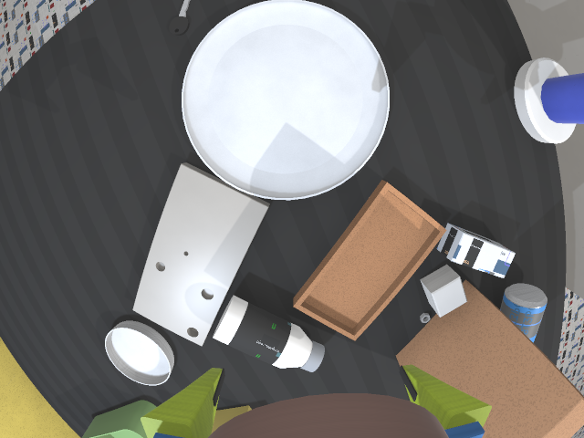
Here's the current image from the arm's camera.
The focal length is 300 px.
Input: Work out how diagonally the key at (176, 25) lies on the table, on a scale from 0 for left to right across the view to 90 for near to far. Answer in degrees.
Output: 75
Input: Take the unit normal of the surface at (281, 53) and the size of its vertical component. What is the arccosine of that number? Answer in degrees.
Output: 0
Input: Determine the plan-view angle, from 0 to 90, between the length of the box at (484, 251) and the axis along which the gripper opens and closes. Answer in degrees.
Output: 17
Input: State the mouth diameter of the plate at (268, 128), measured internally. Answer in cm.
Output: 17
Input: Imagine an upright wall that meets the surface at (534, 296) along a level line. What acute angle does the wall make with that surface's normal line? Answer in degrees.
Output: 90
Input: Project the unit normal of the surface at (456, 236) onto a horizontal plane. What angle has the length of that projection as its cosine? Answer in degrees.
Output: 1
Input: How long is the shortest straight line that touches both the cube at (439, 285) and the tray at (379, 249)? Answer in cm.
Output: 2
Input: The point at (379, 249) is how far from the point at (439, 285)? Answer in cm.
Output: 7
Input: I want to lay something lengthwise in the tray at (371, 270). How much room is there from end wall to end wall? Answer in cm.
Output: 13
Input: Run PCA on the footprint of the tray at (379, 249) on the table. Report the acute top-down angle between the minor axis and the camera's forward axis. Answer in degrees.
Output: 56
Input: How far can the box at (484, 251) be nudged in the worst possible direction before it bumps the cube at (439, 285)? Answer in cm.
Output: 1
